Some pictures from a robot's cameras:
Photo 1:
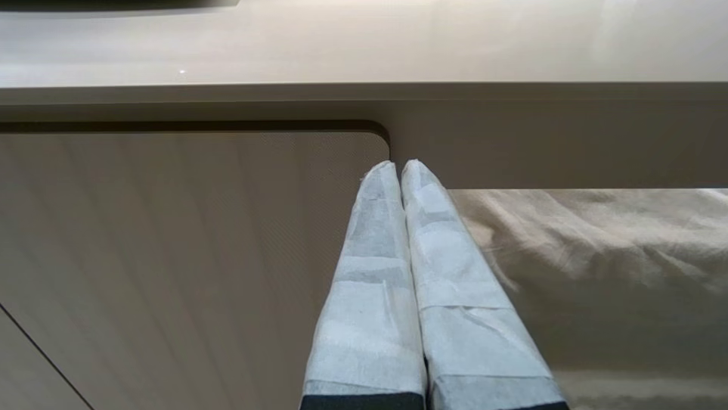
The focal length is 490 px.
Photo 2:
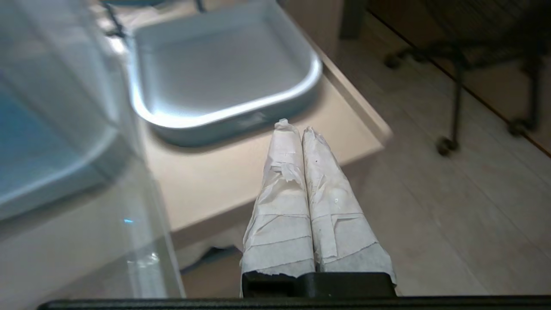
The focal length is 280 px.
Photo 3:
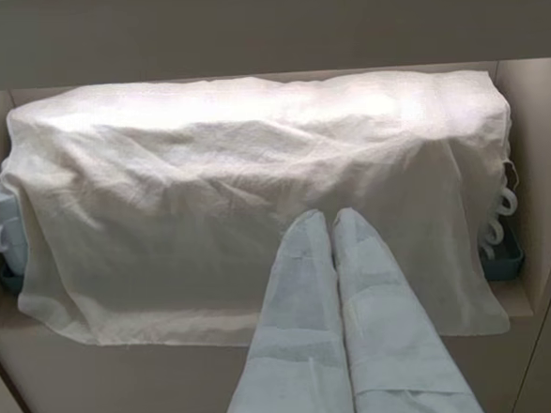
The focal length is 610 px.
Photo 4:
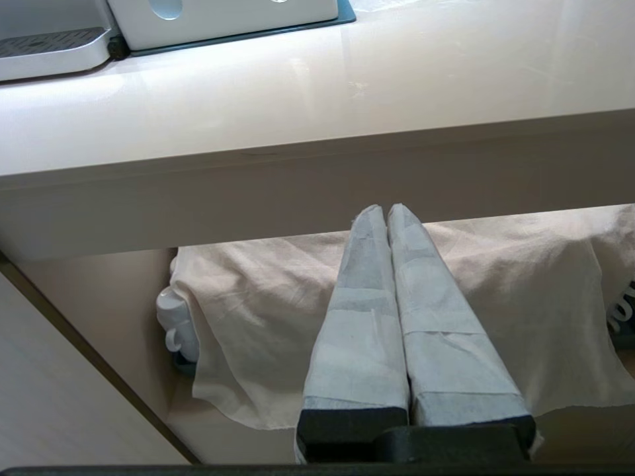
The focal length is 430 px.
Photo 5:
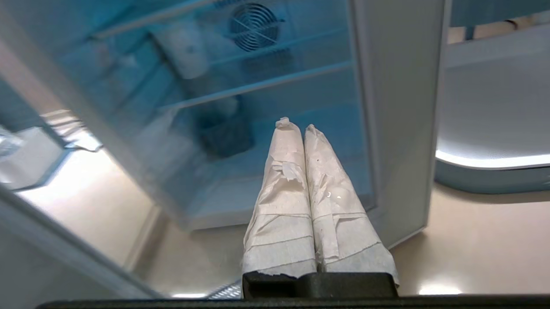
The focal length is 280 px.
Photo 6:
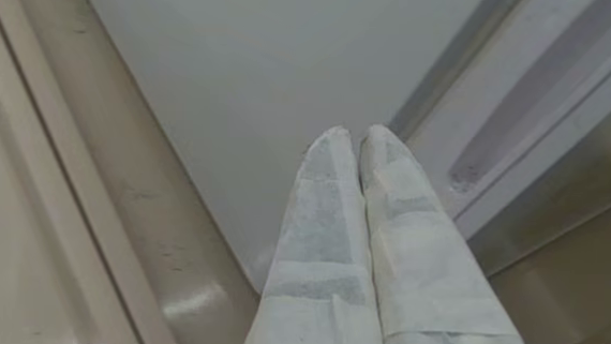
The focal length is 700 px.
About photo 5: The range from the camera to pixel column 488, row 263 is 33.2 cm.
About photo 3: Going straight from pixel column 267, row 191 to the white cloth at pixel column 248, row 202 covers 3.0 cm.
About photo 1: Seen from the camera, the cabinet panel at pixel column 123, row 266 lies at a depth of 46.0 cm.
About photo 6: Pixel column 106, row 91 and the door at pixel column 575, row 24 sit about 32.3 cm from each other.
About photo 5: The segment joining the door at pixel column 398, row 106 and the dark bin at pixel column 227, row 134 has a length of 33.1 cm.
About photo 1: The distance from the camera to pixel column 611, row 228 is 66.7 cm.
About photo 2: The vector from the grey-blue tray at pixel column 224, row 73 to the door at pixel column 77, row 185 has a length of 36.2 cm.
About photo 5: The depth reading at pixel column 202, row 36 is 44.4 cm.
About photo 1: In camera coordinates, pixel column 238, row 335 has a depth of 54.0 cm.
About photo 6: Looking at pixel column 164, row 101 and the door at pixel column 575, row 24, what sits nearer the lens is the door at pixel column 575, row 24.
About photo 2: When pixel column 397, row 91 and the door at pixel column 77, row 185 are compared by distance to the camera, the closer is the door at pixel column 77, row 185.
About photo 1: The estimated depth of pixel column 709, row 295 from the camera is 66.3 cm.
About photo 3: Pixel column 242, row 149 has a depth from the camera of 88.9 cm.
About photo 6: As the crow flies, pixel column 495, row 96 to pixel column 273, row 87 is 12.5 cm.
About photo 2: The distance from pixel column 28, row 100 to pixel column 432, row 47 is 196.6 cm.
